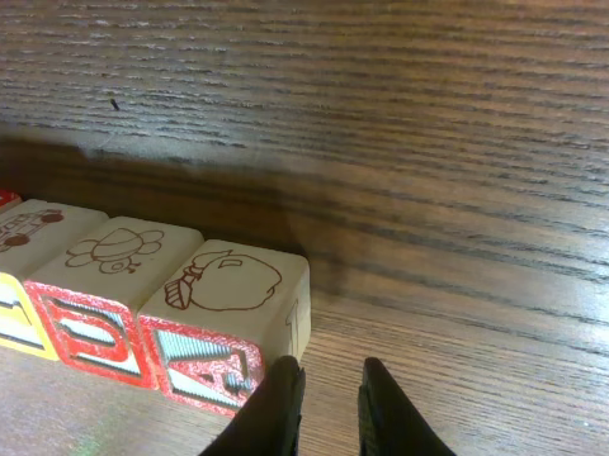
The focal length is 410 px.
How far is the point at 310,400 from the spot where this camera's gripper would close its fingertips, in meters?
0.049

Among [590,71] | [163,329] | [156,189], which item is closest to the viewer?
[590,71]

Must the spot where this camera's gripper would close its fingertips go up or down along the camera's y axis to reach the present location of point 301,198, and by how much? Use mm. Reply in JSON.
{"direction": "up", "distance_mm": 42}

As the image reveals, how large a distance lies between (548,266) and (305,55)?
6.8 centimetres

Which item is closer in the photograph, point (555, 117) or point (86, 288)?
point (555, 117)

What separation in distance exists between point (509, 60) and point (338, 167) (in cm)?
3.9

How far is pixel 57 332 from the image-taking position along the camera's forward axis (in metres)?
0.107

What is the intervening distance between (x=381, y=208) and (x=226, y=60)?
46mm

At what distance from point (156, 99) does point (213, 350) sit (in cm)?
5.9

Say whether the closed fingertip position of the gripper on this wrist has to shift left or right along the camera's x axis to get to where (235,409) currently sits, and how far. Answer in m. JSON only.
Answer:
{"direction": "left", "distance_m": 0.021}

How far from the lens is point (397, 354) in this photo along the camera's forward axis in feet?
0.374

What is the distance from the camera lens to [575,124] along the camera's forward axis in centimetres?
7.1

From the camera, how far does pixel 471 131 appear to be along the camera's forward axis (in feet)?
0.256

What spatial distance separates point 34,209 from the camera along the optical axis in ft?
0.408

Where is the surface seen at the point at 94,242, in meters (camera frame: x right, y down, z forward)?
(-0.055, 0.004, 0.111)

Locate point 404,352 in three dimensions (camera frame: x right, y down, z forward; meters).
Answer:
(0.028, 0.035, 0.113)

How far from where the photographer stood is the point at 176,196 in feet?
0.365

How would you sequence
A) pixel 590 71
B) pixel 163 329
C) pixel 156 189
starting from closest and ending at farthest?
pixel 590 71 < pixel 163 329 < pixel 156 189

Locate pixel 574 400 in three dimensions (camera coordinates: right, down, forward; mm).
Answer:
(70, 45, 102)

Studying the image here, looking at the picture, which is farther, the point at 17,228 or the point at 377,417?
the point at 17,228

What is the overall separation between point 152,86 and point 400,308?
8.1 cm

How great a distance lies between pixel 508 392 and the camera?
108mm

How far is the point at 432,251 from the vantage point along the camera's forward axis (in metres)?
0.094

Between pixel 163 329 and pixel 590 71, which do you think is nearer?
pixel 590 71

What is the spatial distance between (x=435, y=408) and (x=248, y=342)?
69 mm

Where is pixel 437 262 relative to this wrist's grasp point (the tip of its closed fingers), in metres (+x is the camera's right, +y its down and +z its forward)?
(0.026, -0.026, 0.000)

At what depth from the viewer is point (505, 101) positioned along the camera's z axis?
73 millimetres
